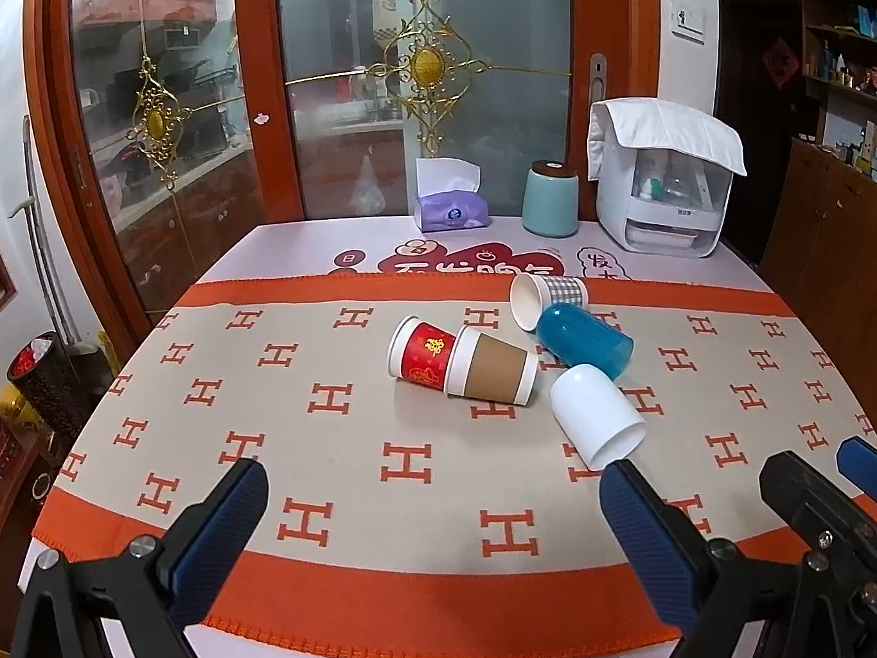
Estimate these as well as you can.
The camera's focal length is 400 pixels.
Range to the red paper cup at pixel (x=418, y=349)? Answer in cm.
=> It's roughly 39.2 centimetres from the lens.
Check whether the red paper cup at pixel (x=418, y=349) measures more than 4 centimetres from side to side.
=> Yep
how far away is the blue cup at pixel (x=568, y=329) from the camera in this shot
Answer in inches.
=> 16.6 inches or so.
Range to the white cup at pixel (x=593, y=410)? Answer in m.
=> It's 0.327 metres away.
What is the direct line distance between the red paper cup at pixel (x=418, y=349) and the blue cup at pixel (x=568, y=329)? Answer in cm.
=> They're about 16.9 centimetres apart.
